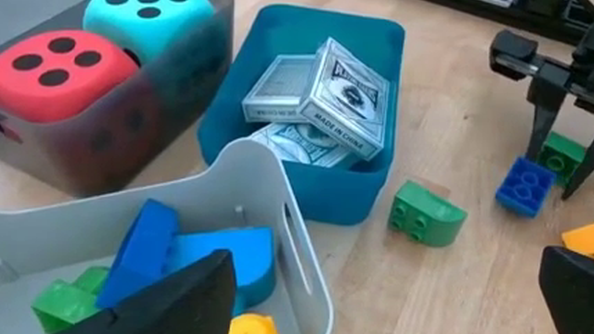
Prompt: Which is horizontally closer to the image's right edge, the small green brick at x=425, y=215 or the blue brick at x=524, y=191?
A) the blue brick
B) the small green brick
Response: A

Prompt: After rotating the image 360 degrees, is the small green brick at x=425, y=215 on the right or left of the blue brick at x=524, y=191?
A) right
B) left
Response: B

